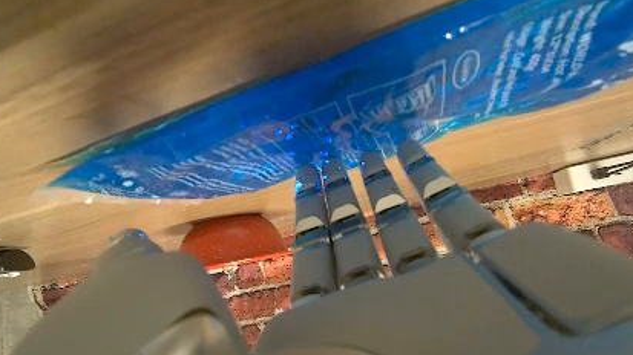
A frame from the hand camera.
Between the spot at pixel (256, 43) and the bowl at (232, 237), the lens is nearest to the spot at pixel (256, 43).
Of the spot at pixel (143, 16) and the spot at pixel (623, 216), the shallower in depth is the spot at pixel (143, 16).
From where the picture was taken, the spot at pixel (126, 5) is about 8.5 centimetres away.
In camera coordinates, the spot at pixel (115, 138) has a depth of 14.4 centimetres.
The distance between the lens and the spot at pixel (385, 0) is 9.7 centimetres.
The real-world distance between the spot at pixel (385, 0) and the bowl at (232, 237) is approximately 33.8 centimetres.
